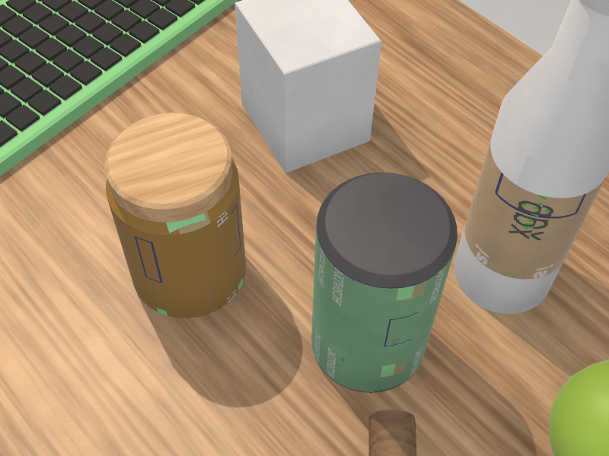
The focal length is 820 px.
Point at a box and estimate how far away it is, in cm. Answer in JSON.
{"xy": [307, 76], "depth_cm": 48.7}
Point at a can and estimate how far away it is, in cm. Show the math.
Position in the image: (378, 278)
Endpoints: (313, 279), (443, 285)
Apparent size = sqrt((443 - 313)**2 + (285 - 279)**2) = 130 px
True size ~ 6.3 cm
Distance = focal length * true size / apparent size = 820 * 6.3 / 130 = 39.7 cm
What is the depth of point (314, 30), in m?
0.498
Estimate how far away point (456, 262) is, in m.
0.501
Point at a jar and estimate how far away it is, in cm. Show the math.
Position in the image: (177, 213)
Endpoints: (118, 233), (240, 196)
Apparent size = sqrt((240 - 118)**2 + (233 - 196)**2) = 127 px
True size ~ 6.7 cm
Distance = focal length * true size / apparent size = 820 * 6.7 / 127 = 43.3 cm
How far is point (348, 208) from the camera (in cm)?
38.3
